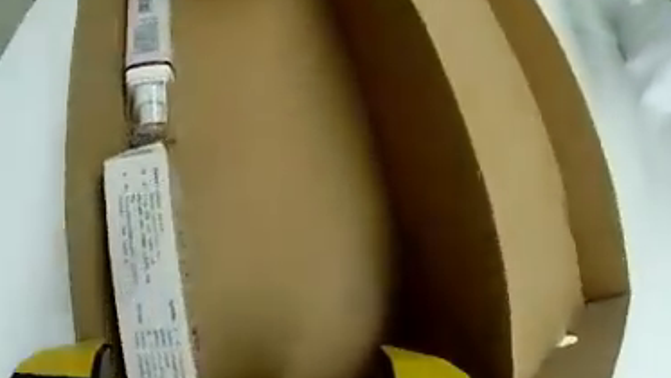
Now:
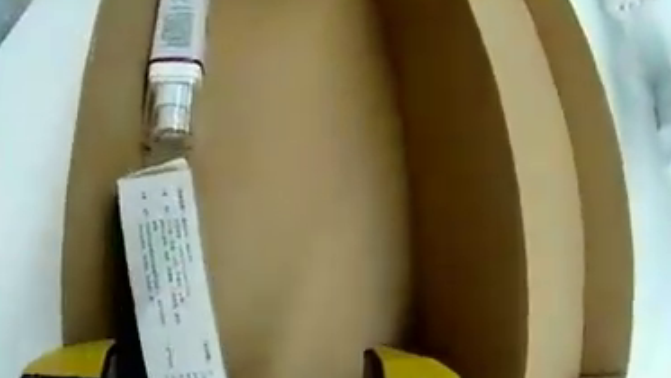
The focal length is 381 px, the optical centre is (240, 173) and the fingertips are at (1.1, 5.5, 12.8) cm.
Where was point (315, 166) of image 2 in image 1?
[286, 144]
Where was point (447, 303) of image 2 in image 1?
[431, 254]
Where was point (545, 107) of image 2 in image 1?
[494, 55]
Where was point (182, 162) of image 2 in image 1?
[159, 147]
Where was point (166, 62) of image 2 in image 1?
[140, 67]
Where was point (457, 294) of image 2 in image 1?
[434, 241]
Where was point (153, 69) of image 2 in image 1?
[130, 75]
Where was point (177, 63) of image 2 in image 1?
[150, 67]
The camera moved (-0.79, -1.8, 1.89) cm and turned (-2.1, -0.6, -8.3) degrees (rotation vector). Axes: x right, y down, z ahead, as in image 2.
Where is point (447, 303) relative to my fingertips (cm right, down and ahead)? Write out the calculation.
Match in image 1: (431, 254)
Lens distortion: too large to triangulate
Depth ≈ 15.0 cm
Right of the camera ≈ 9.5 cm
Down from the camera ≈ 6.0 cm
Offset = (right, down, depth) - fingertips = (9.5, 6.0, 15.0) - (1.1, 5.5, 12.8) = (8.4, 0.5, 2.2) cm
Would closing now pinch that exact spot? no
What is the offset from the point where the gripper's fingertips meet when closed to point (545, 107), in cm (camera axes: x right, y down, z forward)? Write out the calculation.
Match in image 1: (494, 55)
Lens distortion: large, but it mostly cancels out here
Corrected for the turn = (494, 55) rotated by (2.1, 0.6, 8.3) degrees = (518, 78)
Shift in y = 78 - 107 = -29 px
Pixels from centre = 78 - 173 = -95 px
Depth = (focal length * move down - pixels from centre * move ahead) / shift = (381 * (-1.8) - (-95) * 1.89) / (-29) = (-685.8 - (-179.55)) / (-29) = -506.25 / (-29) = 17.5 cm
Right of the camera ≈ 18.6 cm
Down from the camera ≈ -4.1 cm
Offset = (right, down, depth) - fingertips = (18.6, -4.1, 17.5) - (1.1, 5.5, 12.8) = (17.5, -9.6, 4.7) cm
Would closing now pinch that exact spot? no
